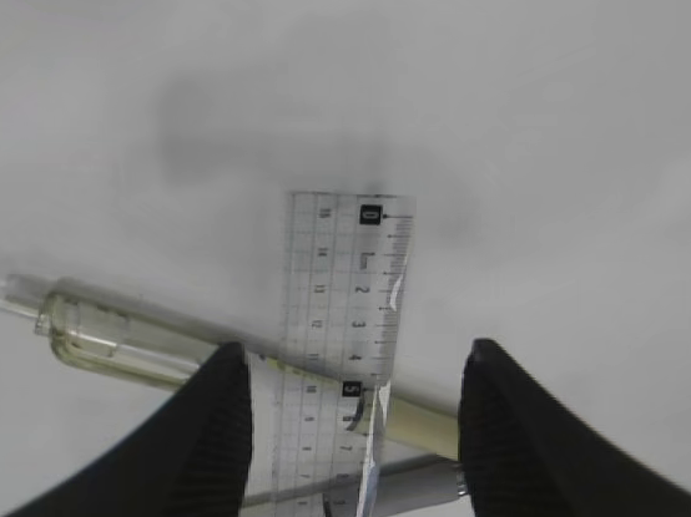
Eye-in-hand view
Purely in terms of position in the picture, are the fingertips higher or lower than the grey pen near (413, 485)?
higher
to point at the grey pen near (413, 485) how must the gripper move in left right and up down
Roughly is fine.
2 cm to the right / 7 cm down
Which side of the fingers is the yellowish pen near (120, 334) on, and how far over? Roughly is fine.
6 cm to the left
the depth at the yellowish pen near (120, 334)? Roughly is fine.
15 cm
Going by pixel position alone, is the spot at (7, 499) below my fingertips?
yes
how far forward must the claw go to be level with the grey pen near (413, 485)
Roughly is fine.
4 cm
